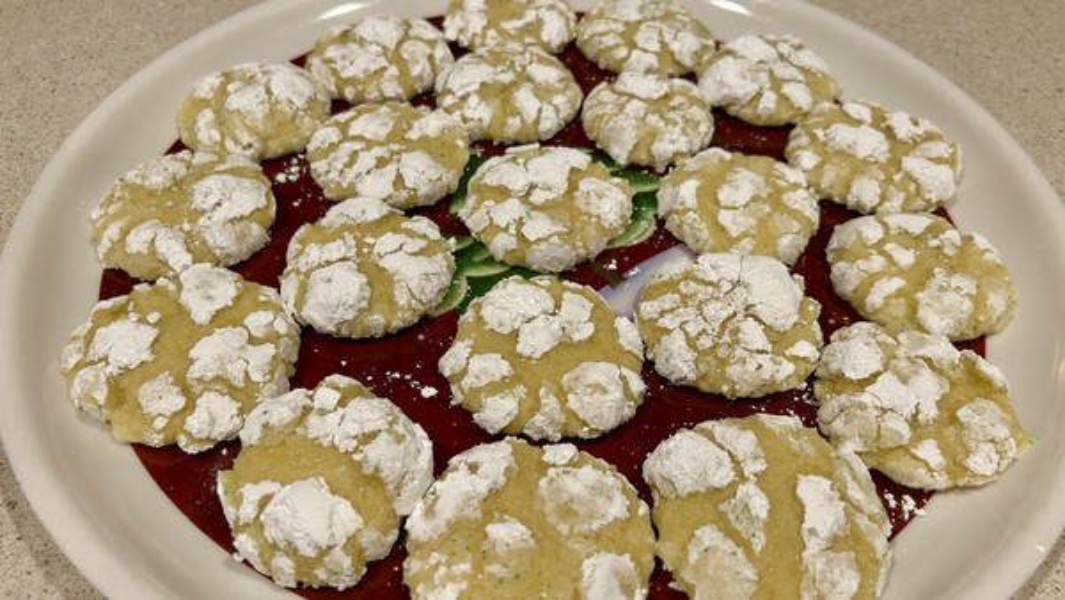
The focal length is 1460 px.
1. Has the crinkle cookie at x=181, y=357 got more than 30 cm of space between it and the camera?
Yes.
2. How far does the camera sit from point x=181, y=329?
~37.5 cm.
3. Point x=1000, y=462 and point x=961, y=128: which is further from the camera?
Point x=961, y=128.
4. Less than 16 cm from the camera: is that where point x=737, y=348 is?
No.
